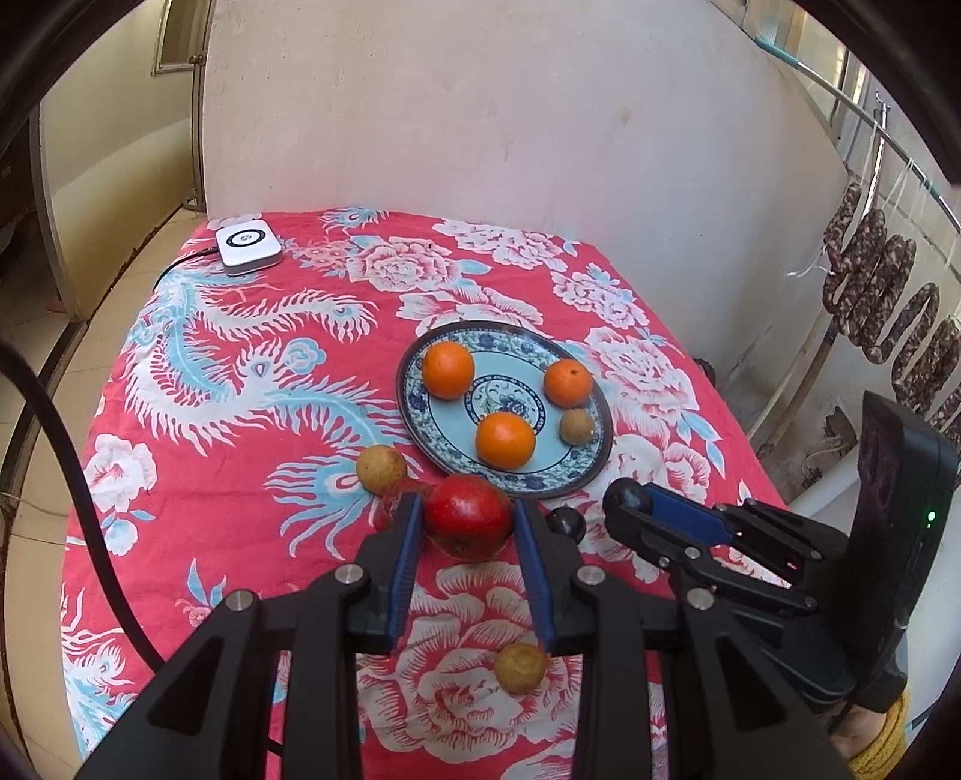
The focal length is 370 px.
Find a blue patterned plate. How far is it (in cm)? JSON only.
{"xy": [512, 359], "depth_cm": 27.8}
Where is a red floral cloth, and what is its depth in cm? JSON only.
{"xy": [245, 393], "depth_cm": 20.6}
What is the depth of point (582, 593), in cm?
7.2
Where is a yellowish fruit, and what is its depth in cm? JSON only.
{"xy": [382, 464], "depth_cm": 17.6}
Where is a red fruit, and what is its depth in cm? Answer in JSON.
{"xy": [468, 521], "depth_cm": 11.2}
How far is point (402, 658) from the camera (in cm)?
13.8
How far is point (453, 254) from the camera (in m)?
0.382
